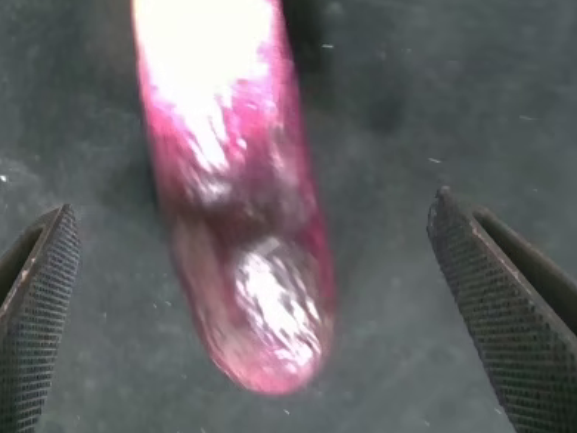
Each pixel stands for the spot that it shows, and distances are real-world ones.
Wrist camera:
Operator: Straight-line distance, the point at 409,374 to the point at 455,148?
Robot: 9.1 cm
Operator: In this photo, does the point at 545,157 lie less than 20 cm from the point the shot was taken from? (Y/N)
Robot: Y
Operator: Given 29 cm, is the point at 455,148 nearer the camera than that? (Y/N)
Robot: Y
